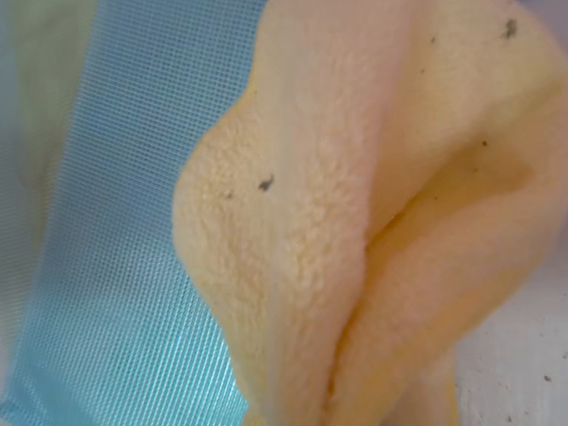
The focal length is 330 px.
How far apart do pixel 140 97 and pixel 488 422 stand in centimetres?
27.0

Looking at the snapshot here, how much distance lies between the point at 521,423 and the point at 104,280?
0.842 ft

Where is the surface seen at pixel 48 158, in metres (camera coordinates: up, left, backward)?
(0.035, 0.159, -0.251)

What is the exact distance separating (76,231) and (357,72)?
23.0cm

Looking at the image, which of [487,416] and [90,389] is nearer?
[487,416]

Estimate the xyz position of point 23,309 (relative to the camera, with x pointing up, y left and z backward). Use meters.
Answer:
(-0.063, 0.178, -0.255)

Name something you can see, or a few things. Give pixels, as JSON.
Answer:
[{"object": "pale blue mesh document bag", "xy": [118, 228]}, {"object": "fluffy yellow cloth", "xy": [381, 177]}]

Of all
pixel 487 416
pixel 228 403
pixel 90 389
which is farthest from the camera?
pixel 90 389

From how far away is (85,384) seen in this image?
23.6 cm

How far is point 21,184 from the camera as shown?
0.259m

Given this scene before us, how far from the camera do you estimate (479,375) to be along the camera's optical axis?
15.7 centimetres

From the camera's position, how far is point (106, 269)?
0.761 ft

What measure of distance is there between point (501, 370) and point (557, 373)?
0.026m

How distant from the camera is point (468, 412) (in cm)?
15.8

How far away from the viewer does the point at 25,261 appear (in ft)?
0.838

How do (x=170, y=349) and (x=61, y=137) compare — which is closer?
(x=170, y=349)

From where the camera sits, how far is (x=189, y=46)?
0.216 m

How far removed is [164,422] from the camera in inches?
8.47
